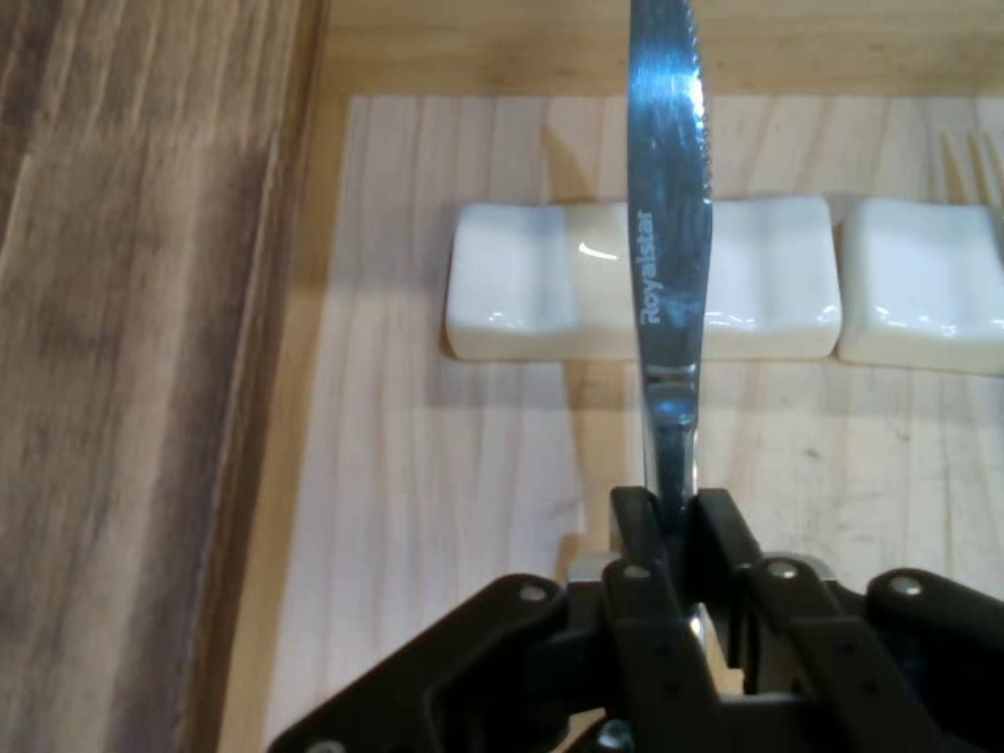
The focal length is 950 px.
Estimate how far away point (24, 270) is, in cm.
17.3
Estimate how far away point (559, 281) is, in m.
0.256
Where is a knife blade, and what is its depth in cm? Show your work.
Location: (667, 129)
Endpoints: (632, 267), (708, 264)
Apparent size = √((708 - 632)² + (267 - 264)²) = 76 px
Real size ≈ 1.3 cm
Depth = focal length × real size / apparent size = 950 × 1.3 / 76 = 16.2 cm
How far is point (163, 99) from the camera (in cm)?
18.2
